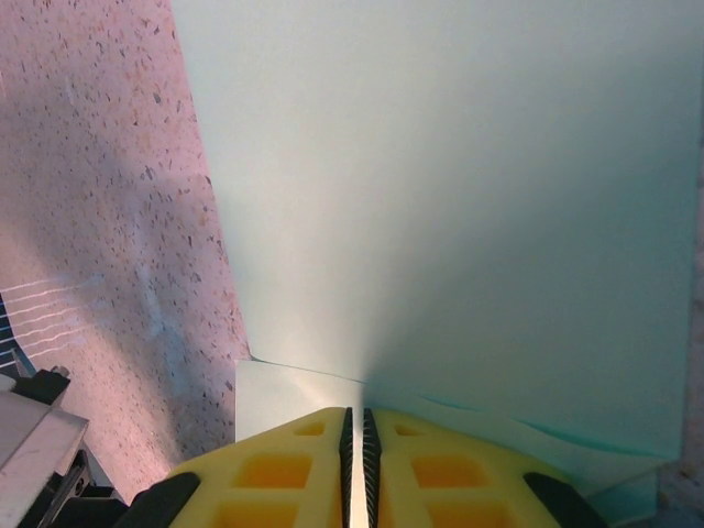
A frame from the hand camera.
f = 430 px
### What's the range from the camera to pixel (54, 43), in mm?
Approximately 172 mm.

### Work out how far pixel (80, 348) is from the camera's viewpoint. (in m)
Approximately 0.288 m.

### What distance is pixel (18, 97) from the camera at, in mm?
Approximately 232 mm.

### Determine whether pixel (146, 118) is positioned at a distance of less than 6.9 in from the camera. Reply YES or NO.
YES.

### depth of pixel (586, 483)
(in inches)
Approximately 2.5 in.

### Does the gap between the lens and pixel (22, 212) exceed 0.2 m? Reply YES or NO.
YES.

